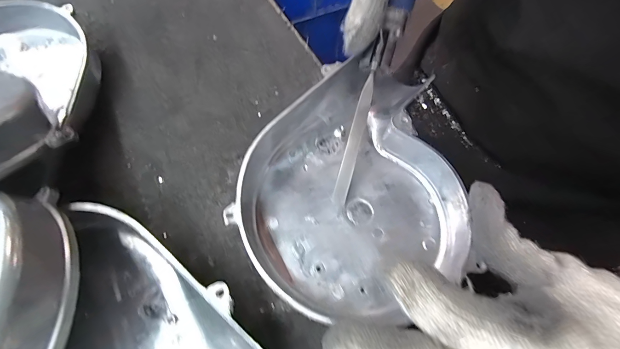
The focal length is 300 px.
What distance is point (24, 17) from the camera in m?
0.283

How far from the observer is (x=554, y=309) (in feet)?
0.437

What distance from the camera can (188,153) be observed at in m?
0.245

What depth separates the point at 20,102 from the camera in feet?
0.621

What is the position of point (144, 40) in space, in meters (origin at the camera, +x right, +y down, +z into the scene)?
(-0.168, -0.136, 0.302)

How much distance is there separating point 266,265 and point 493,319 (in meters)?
0.128

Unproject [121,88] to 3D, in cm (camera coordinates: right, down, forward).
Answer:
(-17.5, -7.9, 27.5)

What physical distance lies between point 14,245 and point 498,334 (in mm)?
218

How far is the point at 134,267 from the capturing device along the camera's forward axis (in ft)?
0.652

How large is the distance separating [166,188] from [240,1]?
227 mm

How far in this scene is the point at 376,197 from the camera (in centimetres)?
21.6

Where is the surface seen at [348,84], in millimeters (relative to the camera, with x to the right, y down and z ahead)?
(32, -73, 244)

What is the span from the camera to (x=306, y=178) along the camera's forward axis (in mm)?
224

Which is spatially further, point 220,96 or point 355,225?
point 220,96

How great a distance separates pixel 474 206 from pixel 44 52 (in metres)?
0.407

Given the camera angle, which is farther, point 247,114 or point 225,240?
point 247,114

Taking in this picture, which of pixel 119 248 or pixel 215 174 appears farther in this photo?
pixel 215 174

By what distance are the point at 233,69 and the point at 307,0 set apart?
755 mm

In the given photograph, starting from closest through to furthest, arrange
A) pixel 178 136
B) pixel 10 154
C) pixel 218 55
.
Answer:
pixel 10 154, pixel 178 136, pixel 218 55

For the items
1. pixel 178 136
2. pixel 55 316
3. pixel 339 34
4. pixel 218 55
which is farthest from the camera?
pixel 339 34

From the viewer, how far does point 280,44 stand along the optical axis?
0.981ft

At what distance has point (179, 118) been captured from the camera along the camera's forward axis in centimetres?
26.1

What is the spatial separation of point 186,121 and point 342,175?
147 mm
